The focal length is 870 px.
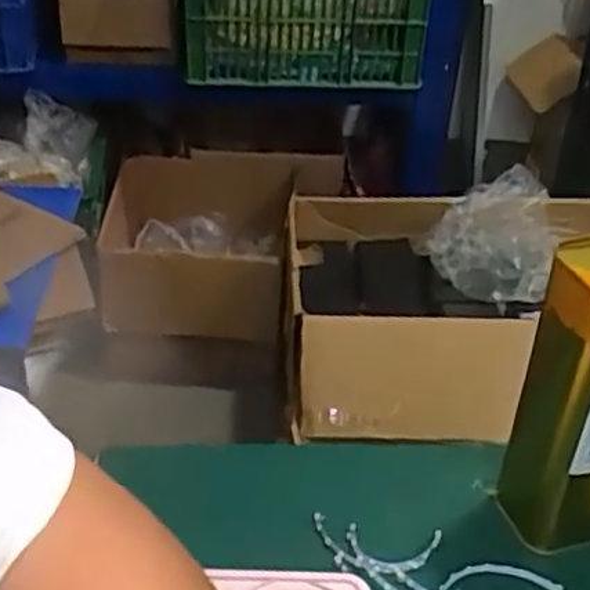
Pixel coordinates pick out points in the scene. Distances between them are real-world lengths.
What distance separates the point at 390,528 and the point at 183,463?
15.4cm

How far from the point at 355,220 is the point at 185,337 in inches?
15.20

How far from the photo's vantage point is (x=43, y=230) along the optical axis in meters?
1.29

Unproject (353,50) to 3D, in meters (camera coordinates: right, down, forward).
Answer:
(0.103, -0.434, 1.539)

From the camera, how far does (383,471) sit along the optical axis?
630 mm

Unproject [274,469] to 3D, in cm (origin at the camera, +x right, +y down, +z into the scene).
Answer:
(-1.5, 12.4, 62.4)

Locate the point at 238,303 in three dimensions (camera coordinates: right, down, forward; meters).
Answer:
(-0.104, 0.015, 1.589)

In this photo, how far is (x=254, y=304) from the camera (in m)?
1.58

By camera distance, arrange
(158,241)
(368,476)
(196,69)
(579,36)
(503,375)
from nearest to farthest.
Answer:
(368,476)
(503,375)
(196,69)
(158,241)
(579,36)

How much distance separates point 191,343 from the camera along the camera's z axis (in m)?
1.65

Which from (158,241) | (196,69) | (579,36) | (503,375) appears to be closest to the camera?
(503,375)

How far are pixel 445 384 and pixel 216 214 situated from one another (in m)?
0.69

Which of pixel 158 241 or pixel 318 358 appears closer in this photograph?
pixel 318 358

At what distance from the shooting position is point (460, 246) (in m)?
1.50

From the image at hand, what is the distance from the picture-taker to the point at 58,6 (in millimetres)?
1593

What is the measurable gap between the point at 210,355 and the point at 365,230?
0.38m

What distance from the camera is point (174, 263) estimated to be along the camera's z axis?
161.3cm

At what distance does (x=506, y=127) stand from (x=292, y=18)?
0.85 metres

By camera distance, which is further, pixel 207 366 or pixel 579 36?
pixel 579 36

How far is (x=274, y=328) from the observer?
1.58 metres

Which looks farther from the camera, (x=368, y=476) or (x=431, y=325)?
(x=431, y=325)

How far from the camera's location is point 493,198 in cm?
159.8

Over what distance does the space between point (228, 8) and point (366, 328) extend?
60.8 cm
